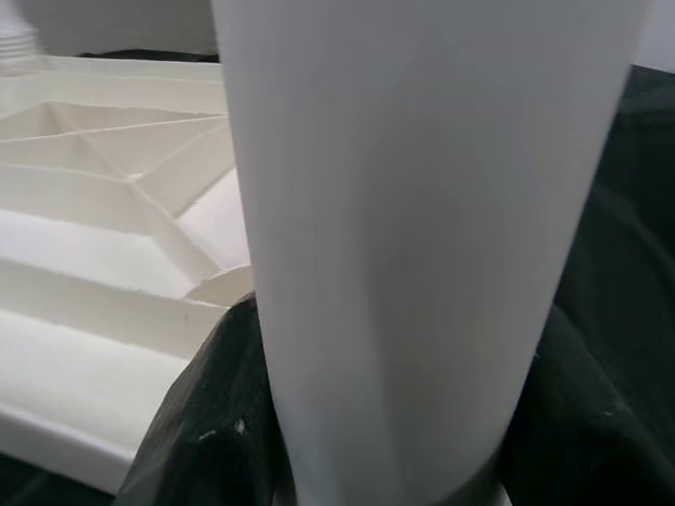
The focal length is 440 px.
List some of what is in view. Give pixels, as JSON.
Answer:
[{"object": "leg", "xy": [426, 233]}]

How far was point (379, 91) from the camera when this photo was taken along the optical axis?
0.157ft

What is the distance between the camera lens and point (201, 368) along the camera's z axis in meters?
0.06

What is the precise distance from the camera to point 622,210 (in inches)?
9.52

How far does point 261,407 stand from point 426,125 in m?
0.04

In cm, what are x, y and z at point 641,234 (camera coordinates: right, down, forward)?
(15.7, -1.0, 22.4)

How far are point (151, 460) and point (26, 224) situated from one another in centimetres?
24.7

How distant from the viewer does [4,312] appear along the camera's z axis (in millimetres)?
188

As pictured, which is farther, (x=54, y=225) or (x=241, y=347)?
(x=54, y=225)

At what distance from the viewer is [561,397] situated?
5.5 cm

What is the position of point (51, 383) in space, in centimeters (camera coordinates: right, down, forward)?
(-9.8, 4.5, 14.9)

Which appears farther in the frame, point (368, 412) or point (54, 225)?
point (54, 225)

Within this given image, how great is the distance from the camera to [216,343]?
6.5cm

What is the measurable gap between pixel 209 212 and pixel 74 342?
0.10 metres

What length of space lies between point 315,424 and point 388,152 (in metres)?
0.04

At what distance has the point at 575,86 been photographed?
0.156 ft

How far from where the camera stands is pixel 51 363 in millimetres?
161
